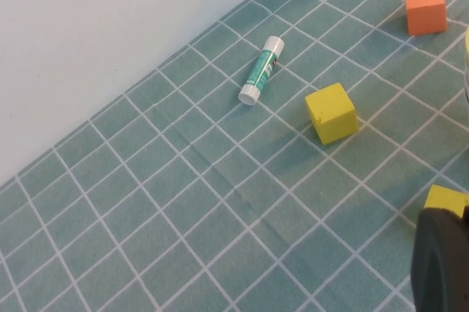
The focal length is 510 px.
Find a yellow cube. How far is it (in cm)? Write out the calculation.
Location: (331, 110)
Edge pixels: (322, 88), (342, 137)
Apparent size = sqrt((342 - 322)**2 + (137 - 88)**2) = 53 px
Physical size ~ 4.8 cm
Distance from the camera = focal length * physical size / apparent size = 510 * 4.8 / 53 = 46.2 cm
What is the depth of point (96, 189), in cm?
51.4
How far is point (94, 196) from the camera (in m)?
0.51
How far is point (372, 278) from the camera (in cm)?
38.0
